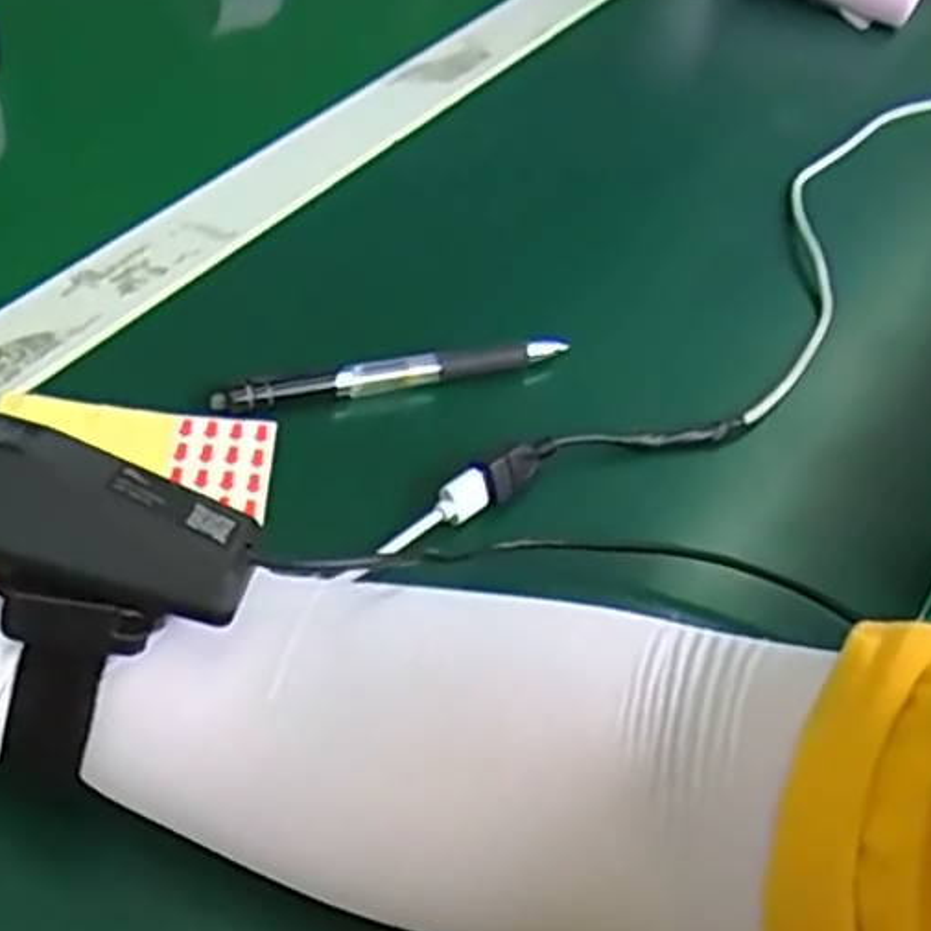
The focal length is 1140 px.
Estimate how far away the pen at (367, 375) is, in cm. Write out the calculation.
Edge pixels: (207, 404), (567, 347)
Actual size across the line of sight ≈ 13.9 cm
Size in the image = √((567 - 207)² + (404 - 347)²) = 364 px
Depth = focal length · actual size / size in the image = 1140 · 13.9 / 364 = 43.5 cm
